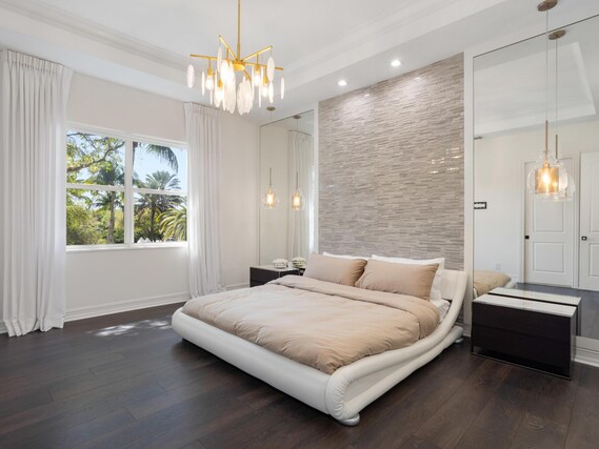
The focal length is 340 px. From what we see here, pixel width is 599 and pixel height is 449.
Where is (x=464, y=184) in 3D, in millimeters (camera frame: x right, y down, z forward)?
(1644, -399, 3370)

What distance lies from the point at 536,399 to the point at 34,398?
10.6 ft

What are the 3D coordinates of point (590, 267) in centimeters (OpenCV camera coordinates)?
(234, 35, 272)

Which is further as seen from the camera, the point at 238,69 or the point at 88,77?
the point at 88,77

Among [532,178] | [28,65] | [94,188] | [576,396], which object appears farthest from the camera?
[94,188]

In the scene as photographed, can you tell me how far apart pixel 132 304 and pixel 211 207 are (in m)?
1.68

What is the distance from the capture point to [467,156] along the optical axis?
3.35m

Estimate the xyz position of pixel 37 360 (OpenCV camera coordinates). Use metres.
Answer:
(-2.14, 1.11, 2.78)

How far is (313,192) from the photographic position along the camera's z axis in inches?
191

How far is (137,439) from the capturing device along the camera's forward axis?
1.77m

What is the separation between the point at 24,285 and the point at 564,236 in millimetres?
5118

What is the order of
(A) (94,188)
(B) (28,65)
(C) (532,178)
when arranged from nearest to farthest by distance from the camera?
(C) (532,178) → (B) (28,65) → (A) (94,188)

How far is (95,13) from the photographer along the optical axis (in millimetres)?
3200

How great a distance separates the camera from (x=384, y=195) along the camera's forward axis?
4033 mm

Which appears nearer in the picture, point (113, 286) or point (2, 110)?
point (2, 110)

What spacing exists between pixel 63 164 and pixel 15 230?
844 mm

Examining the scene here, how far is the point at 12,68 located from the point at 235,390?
3.81 meters

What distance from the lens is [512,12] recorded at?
2774 millimetres

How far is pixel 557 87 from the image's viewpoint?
9.20 ft

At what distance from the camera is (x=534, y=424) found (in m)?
1.91

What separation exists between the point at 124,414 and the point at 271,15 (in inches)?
136

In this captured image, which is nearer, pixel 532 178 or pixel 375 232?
pixel 532 178

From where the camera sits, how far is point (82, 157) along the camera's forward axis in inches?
162
